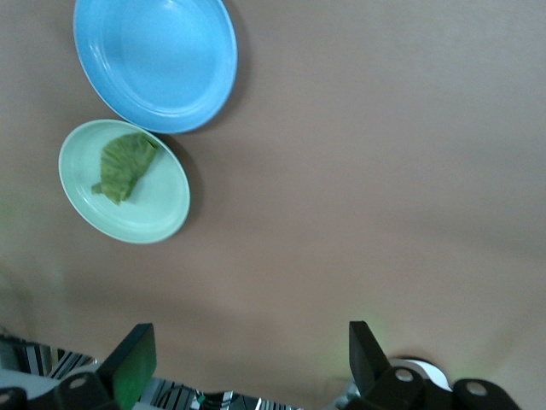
- what move in the camera's directions, left/right, up/down and forward/back, gets the lettuce @ (124, 166) to where the mint plate @ (166, 214) is?
- 4.8 cm to the right, 6.9 cm down, 4.2 cm forward
- Is the measured width of the lettuce below 10 cm? (yes/no)
- yes
